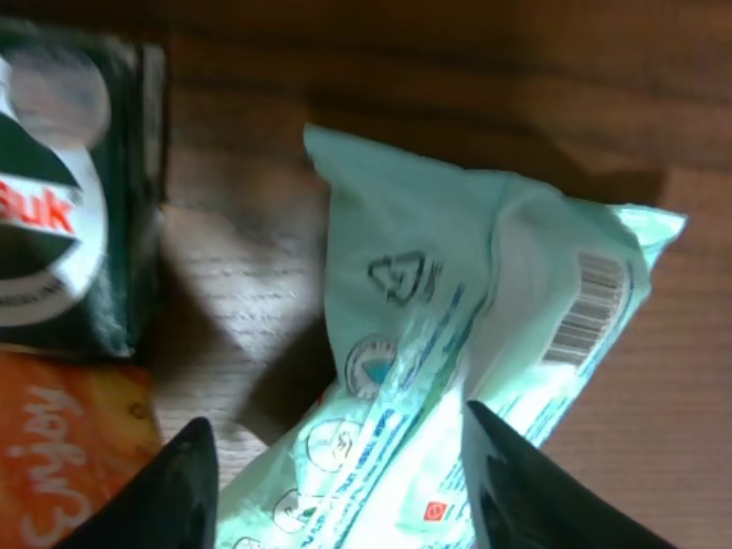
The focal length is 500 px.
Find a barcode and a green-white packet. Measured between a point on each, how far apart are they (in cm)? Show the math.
Barcode: pixel (592, 314), depth ≈ 9.9 cm
Green-white packet: pixel (490, 287), depth ≈ 10.3 cm
Gap in the image plane ≈ 2.0 cm
Depth gap = 10.3 - 9.9 = 0.4 cm
Total distance = √(gap in the image plane² + depth gap²) = √(2.0² + 0.4²) = 2.0 cm
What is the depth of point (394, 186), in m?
0.104
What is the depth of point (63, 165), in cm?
9.0
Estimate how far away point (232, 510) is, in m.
0.112
